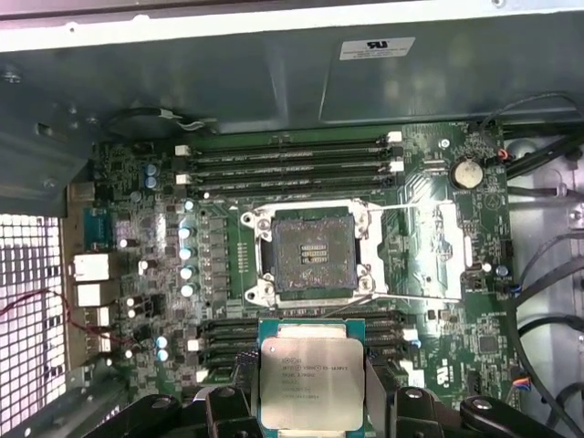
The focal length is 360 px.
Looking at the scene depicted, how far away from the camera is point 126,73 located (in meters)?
0.165

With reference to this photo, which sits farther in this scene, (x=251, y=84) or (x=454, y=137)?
(x=454, y=137)

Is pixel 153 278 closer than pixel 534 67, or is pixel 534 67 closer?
pixel 534 67

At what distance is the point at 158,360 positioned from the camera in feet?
0.865

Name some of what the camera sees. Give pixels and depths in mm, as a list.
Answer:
- socket [310, 251]: 260 mm
- cpu [310, 374]: 150 mm
- coin battery [467, 172]: 256 mm

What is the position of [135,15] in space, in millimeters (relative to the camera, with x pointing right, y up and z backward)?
(-51, 68, -117)

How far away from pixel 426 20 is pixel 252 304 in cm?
20.5

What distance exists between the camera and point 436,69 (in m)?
0.178

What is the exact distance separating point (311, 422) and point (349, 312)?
0.116m

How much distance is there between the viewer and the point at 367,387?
0.145 m

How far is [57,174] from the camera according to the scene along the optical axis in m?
0.204

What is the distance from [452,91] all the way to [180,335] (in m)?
0.241

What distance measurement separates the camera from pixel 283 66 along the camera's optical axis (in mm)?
165

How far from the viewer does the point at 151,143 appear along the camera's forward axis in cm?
26.7

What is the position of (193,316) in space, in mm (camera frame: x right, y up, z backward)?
(-70, -68, -264)

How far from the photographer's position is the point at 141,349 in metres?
0.263

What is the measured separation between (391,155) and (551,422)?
21.9 centimetres

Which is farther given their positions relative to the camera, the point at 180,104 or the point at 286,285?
the point at 286,285
